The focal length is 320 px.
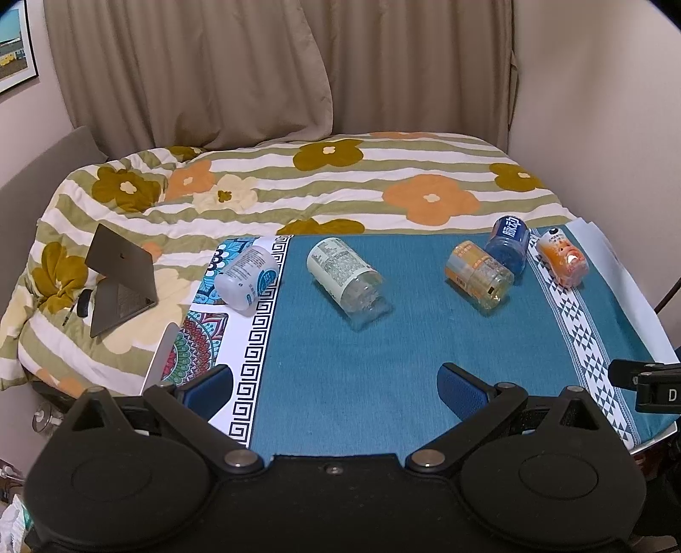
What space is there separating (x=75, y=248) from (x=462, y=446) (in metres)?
1.19

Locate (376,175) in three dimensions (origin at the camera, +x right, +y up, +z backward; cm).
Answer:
(13.7, 40.2, -101.4)

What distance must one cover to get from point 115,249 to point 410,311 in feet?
2.54

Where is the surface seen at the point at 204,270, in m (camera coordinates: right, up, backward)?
(-0.345, 0.062, -0.782)

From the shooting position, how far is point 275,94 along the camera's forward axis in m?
1.20

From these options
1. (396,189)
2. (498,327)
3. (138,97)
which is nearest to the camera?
(498,327)

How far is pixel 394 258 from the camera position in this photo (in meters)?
0.47

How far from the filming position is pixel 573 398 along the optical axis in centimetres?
7.7

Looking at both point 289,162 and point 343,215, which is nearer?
point 343,215

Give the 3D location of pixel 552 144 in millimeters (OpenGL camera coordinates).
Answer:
(890, 614, -965)

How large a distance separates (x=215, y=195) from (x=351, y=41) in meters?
0.91

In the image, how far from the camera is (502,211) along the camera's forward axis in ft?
2.72

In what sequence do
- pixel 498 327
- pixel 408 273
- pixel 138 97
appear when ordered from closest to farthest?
1. pixel 498 327
2. pixel 408 273
3. pixel 138 97

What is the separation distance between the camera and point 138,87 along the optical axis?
1.09m

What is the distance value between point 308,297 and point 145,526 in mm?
399

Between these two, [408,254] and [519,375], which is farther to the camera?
[408,254]

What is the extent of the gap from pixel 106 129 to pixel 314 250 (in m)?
1.62

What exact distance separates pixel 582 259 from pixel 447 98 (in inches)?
50.91

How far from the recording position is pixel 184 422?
7.2 cm

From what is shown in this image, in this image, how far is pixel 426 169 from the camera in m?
1.02

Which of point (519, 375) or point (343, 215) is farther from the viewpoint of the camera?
point (343, 215)

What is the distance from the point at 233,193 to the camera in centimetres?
104.9

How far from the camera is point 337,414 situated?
319 millimetres
